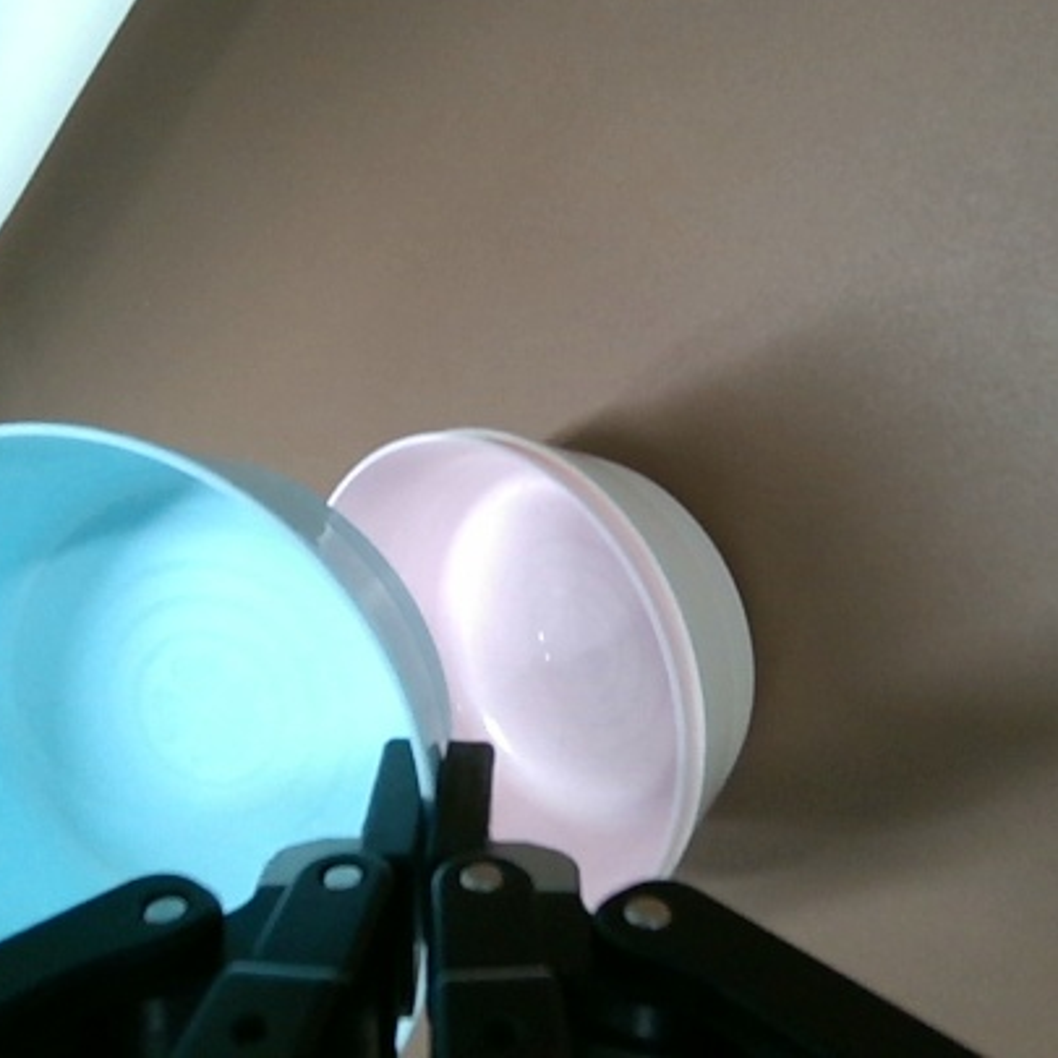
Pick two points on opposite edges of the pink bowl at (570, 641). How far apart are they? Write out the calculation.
Actual span ≈ 10.0 cm
Edge pixels: (475, 430), (686, 844)
Span in the image = √((686 − 475)² + (844 − 430)²) = 465 px
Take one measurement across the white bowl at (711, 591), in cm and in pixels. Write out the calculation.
Actual span ≈ 10.0 cm
Edge pixels: (473, 429), (688, 841)
Span in the image = √((688 − 473)² + (841 − 429)²) = 465 px
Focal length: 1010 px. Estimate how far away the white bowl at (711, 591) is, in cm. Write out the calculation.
Distance = focal length × actual span / span in the image = 1010 × 10.0 / 465 = 21.7 cm
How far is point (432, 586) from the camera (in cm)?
29.7
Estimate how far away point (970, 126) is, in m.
0.209
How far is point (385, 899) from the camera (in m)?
0.115
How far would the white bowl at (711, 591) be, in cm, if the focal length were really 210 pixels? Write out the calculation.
Distance = focal length × actual span / span in the image = 210 × 10.0 / 465 = 4.5 cm
